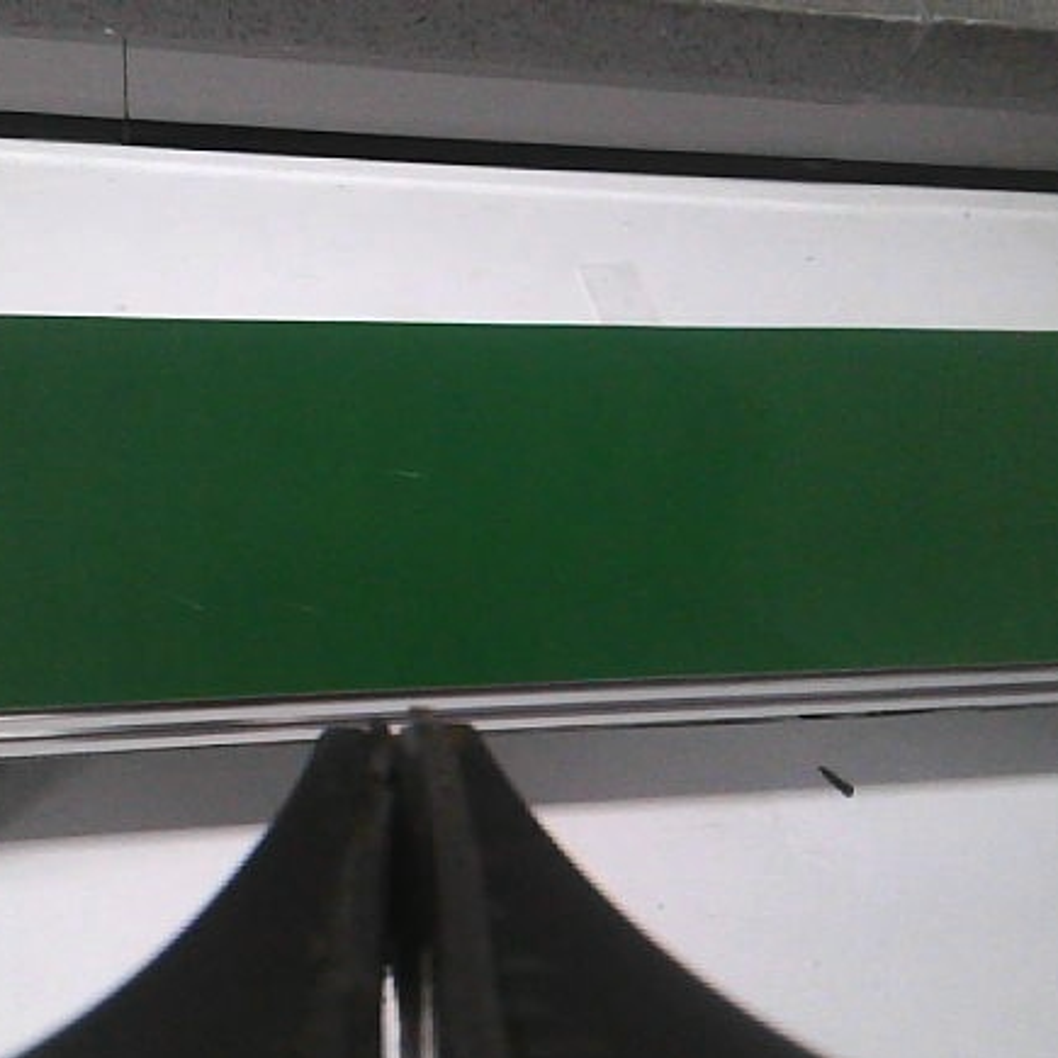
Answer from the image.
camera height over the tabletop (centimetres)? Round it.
34
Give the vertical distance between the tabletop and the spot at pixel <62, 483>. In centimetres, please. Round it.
7
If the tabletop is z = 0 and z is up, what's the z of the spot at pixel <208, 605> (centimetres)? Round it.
7
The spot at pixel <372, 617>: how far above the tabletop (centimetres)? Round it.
7
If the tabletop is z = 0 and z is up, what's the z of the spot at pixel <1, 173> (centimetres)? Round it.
0
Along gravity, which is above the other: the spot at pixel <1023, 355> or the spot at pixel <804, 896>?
spot at pixel <1023, 355>
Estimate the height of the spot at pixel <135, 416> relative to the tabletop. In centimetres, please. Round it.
7
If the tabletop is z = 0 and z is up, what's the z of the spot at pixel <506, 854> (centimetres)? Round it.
26
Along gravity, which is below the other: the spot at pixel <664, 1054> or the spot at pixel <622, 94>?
spot at pixel <622, 94>
